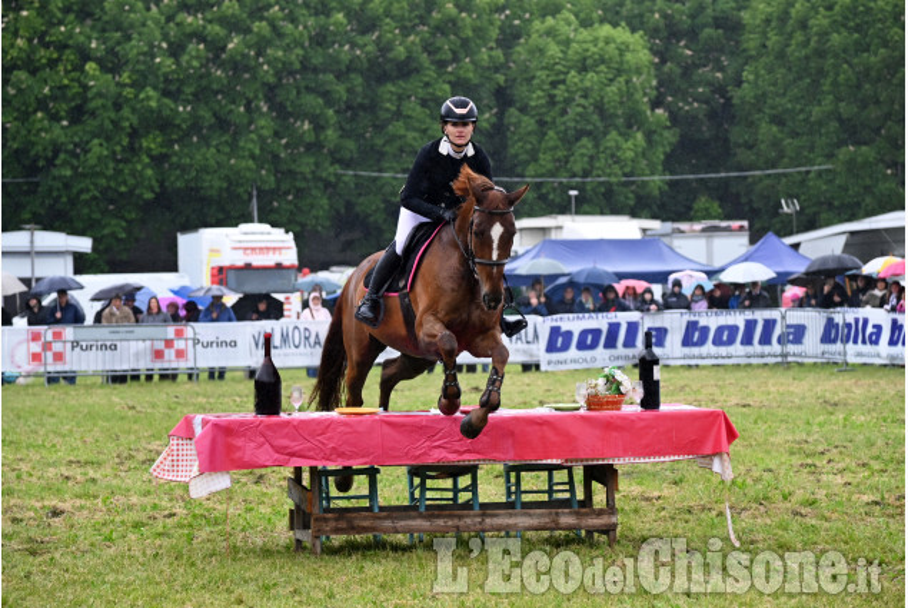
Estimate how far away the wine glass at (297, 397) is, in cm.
1925.0
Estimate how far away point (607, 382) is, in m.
19.156
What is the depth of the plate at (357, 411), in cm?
1871.9
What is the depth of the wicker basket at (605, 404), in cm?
1906.2
